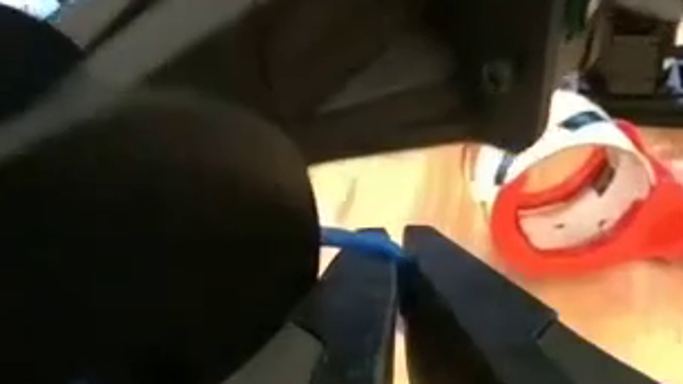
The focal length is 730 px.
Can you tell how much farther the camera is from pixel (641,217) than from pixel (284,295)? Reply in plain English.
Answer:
by 273mm
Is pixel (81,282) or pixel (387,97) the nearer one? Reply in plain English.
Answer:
That would be pixel (81,282).
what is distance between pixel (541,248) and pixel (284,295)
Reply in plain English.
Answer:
My estimate is 313mm.
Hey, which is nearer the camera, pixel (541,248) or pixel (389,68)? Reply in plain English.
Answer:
Pixel (389,68) sits closer.
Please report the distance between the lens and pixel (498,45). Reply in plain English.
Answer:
Pixel (498,45) sits about 111mm away.
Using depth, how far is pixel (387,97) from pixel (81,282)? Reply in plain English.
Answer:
It's about 56mm.
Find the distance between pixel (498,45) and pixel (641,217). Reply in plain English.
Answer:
Close to 293mm.
